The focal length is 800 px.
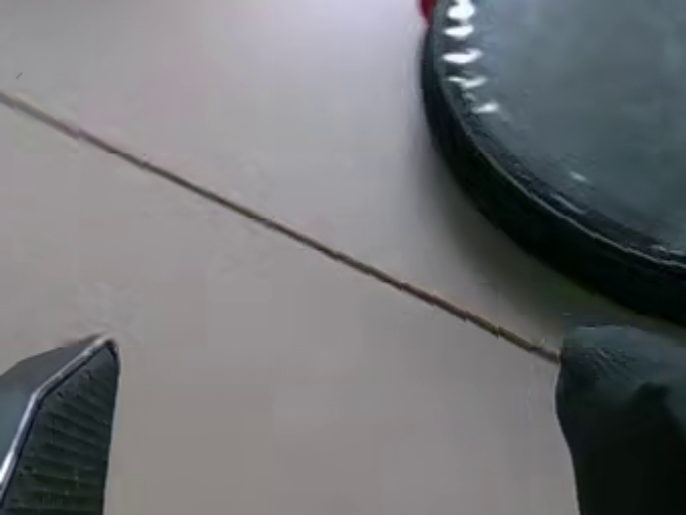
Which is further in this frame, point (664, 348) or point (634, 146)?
point (634, 146)

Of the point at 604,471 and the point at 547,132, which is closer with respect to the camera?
the point at 604,471

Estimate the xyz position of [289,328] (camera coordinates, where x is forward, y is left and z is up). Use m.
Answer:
(0.214, 0.015, -0.019)

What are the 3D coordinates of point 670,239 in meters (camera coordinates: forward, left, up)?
(0.202, -0.077, 0.004)

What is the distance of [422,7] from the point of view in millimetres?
264

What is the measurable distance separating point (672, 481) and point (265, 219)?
0.574 ft

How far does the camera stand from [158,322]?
0.216m

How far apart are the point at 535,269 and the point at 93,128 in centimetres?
13.6

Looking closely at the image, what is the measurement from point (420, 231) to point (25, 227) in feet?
0.367

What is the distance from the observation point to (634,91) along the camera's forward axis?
0.231 m

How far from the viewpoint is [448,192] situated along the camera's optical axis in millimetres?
235

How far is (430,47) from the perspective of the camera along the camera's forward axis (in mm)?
243

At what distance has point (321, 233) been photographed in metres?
0.226

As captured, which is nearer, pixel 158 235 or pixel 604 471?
pixel 604 471

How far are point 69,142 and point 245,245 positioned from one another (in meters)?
0.065

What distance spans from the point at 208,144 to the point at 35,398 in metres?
0.177

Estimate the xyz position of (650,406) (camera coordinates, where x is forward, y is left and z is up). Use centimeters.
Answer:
(7.5, -2.7, -1.4)

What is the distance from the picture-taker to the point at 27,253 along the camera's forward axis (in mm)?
221

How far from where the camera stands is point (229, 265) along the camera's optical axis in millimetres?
227

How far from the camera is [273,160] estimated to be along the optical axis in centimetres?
23.9

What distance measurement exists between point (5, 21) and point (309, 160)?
0.119m
